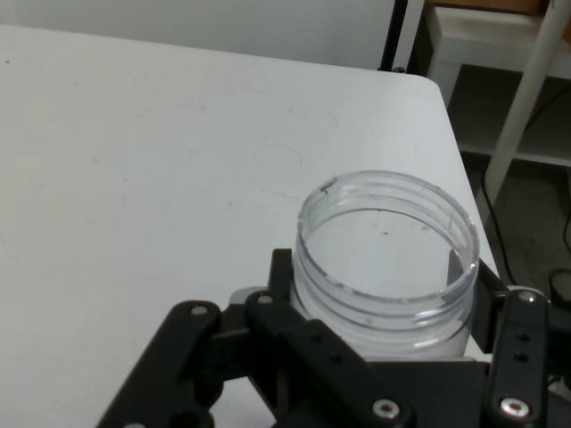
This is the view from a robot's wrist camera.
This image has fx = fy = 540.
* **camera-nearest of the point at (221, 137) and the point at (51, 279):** The point at (51, 279)
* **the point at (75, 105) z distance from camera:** 55.9cm
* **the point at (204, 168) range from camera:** 49.7cm
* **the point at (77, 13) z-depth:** 106.4cm
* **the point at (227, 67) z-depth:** 65.7cm
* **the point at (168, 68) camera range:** 64.0cm
